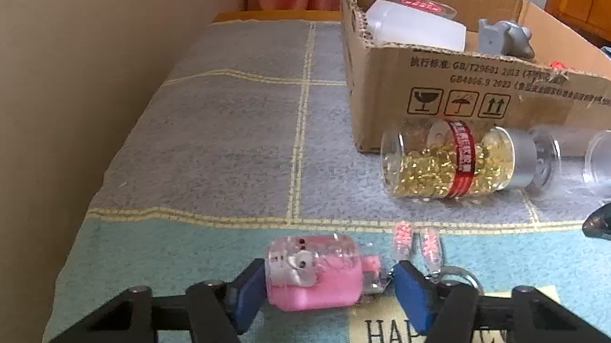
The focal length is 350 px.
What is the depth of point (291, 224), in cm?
18.3
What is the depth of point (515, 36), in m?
0.299
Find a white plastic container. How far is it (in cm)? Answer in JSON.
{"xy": [392, 22], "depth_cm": 24.3}
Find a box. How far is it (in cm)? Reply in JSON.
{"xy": [392, 80], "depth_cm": 18.1}
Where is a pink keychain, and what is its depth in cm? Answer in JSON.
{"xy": [310, 271], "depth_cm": 12.2}
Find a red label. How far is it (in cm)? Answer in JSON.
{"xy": [461, 132], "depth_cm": 17.6}
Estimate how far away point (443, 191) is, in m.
0.183
